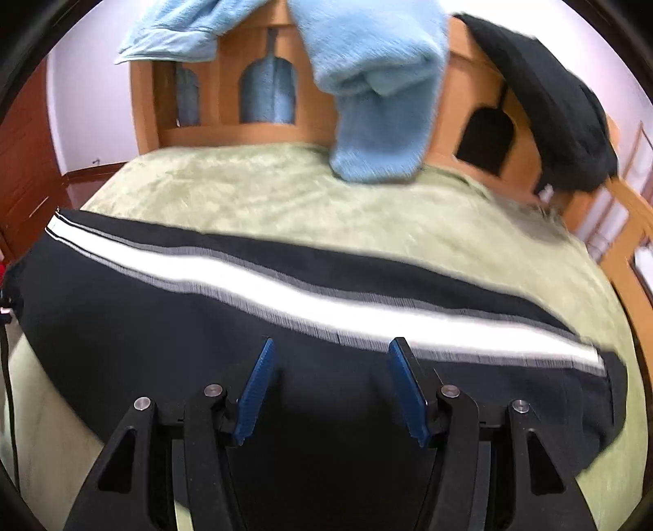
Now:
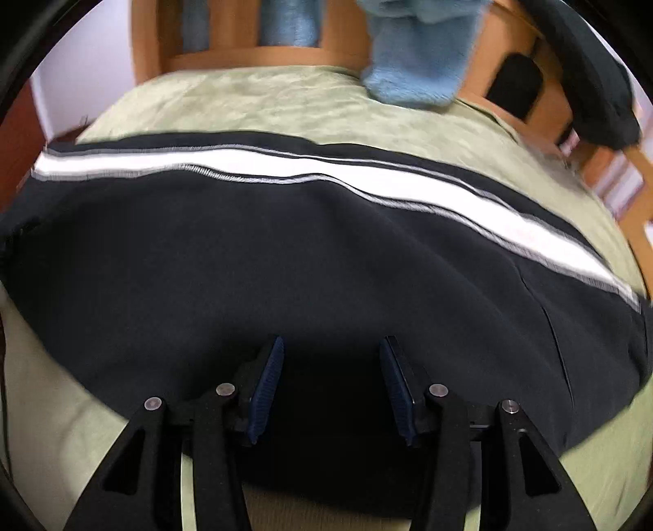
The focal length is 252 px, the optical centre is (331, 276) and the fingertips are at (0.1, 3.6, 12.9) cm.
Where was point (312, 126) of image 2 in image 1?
[270, 221]
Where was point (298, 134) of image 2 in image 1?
[257, 232]
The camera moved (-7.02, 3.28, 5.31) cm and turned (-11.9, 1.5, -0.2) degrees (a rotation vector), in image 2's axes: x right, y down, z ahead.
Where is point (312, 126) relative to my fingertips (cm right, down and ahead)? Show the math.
In image 1: (270, 221)
Lens distortion: large, but it has little effect on this depth
Corrected for the turn = (270, 221) rotated by (11.9, -1.5, 0.2) degrees = (259, 162)
Shift in x = 259 − 312 = -53 px
Pixels from centre = 259 − 331 = -72 px
Depth = (focal length × move right − pixels from centre × move ahead) / shift = (252 × (-7.02) − (-72) × 5.31) / (-53) = (-1769.04 − (-382.32)) / (-53) = -1386.72 / (-53) = 26.2 cm
Right of the camera ≈ -2.3 cm
Down from the camera ≈ -17.9 cm
From the fingertips = (right, down, depth) − fingertips = (-2.3, -17.9, 26.2) − (0.1, 3.6, 12.9) = (-2.4, -21.5, 13.3) cm
Would closing now pinch that exact spot? no
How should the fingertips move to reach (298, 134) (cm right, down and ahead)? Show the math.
In image 1: (257, 232)
Lens distortion: large, but it has little effect on this depth
Corrected for the turn = (257, 232) rotated by (11.9, -1.5, 0.2) degrees = (245, 174)
Shift in x = 245 − 298 = -53 px
Pixels from centre = 245 − 331 = -86 px
Depth = (focal length × move right − pixels from centre × move ahead) / shift = (252 × (-7.02) − (-86) × 5.31) / (-53) = (-1769.04 − (-456.66)) / (-53) = -1312.38 / (-53) = 24.8 cm
Right of the camera ≈ -3.7 cm
Down from the camera ≈ -15.9 cm
From the fingertips = (right, down, depth) − fingertips = (-3.7, -15.9, 24.8) − (0.1, 3.6, 12.9) = (-3.8, -19.5, 11.9) cm
Would closing now pinch that exact spot? no
